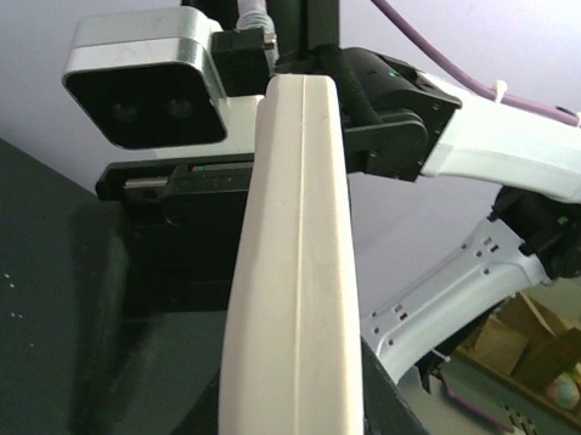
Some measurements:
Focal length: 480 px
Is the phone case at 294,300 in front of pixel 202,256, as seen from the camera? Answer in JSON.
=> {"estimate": true}
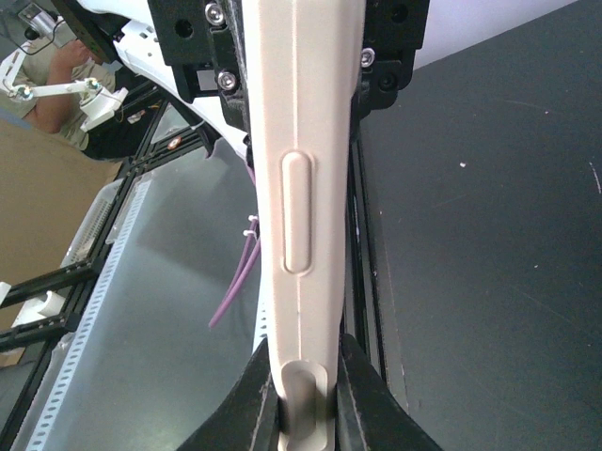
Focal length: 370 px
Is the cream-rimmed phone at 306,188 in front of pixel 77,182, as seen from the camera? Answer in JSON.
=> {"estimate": true}
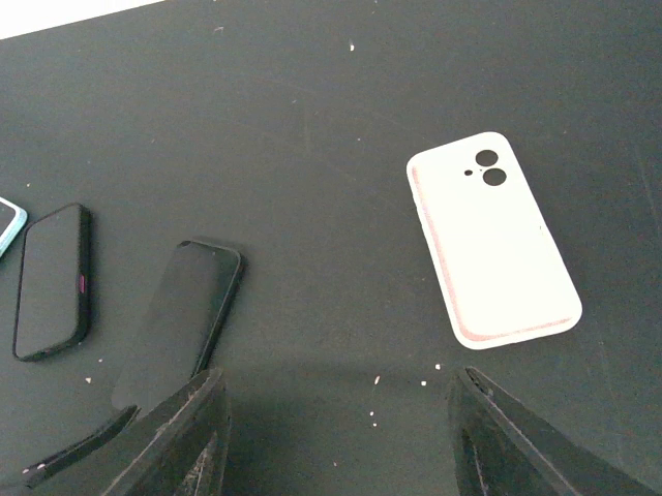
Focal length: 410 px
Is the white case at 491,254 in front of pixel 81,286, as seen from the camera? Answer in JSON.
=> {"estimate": true}
